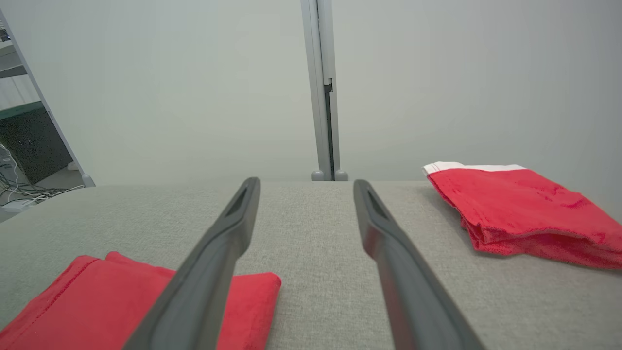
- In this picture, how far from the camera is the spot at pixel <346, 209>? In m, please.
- 0.33 m
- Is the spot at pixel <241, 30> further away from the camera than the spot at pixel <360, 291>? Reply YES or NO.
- YES
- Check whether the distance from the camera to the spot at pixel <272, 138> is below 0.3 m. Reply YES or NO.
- NO
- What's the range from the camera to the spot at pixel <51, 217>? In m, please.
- 0.41 m
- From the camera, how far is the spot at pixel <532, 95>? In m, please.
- 0.53 m
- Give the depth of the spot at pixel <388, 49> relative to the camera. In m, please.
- 0.55 m
